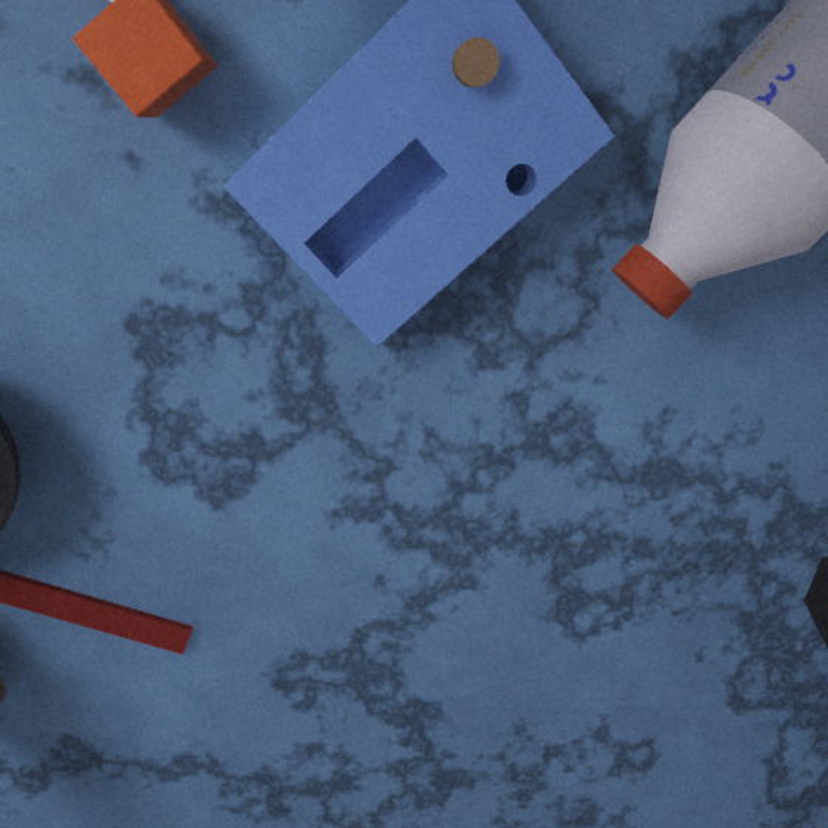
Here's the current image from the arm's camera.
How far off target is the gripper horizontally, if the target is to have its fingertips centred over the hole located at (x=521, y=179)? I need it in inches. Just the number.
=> 2.7
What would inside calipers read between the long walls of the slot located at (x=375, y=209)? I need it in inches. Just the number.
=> 0.7
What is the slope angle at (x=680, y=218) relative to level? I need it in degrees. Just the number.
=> 57
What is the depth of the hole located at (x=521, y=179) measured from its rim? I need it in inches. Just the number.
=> 0.7
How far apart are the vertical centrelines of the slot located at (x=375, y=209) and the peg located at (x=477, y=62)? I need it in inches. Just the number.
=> 2.5
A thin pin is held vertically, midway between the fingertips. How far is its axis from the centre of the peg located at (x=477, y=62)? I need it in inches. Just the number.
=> 3.3
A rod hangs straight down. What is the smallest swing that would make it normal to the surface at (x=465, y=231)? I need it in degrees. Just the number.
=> 0
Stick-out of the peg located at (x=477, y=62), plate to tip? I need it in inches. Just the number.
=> 0.3
